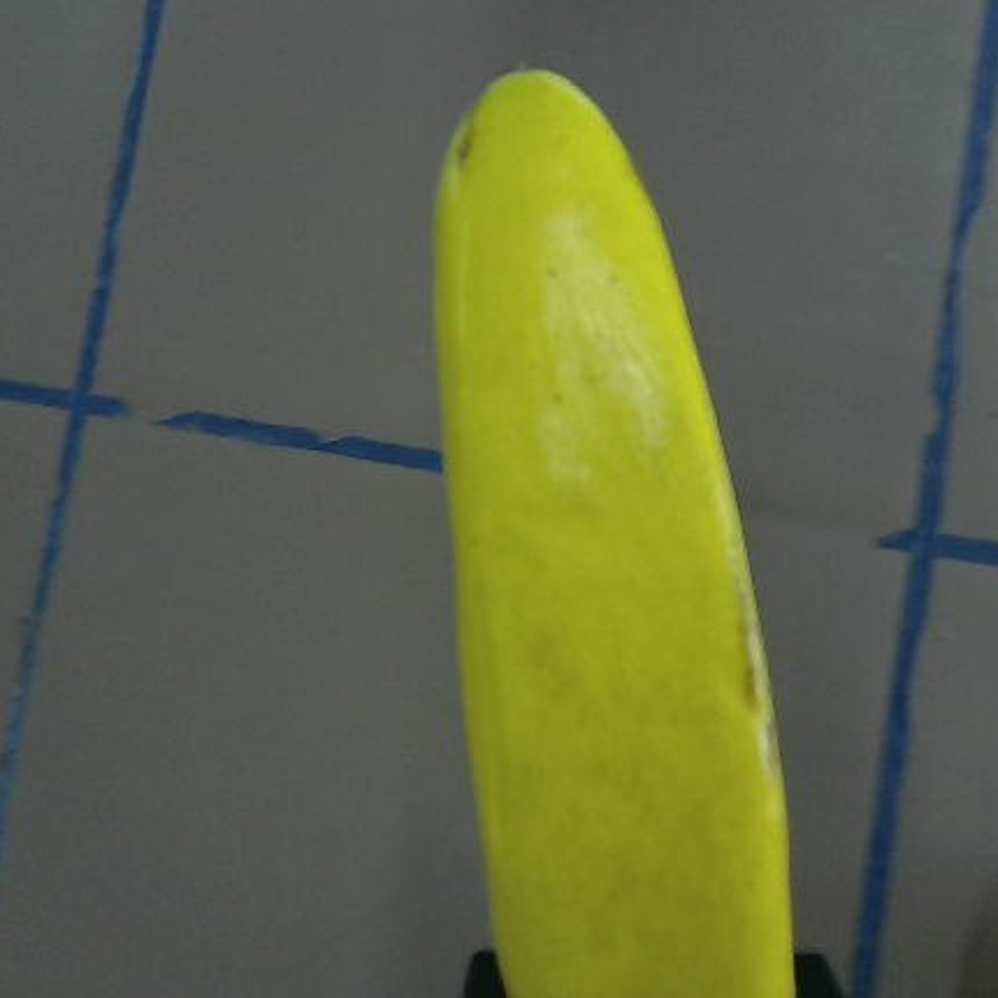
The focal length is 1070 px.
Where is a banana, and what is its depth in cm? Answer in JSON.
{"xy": [611, 651], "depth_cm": 12.2}
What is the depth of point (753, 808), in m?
0.12
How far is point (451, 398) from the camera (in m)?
0.14
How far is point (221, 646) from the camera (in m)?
0.50
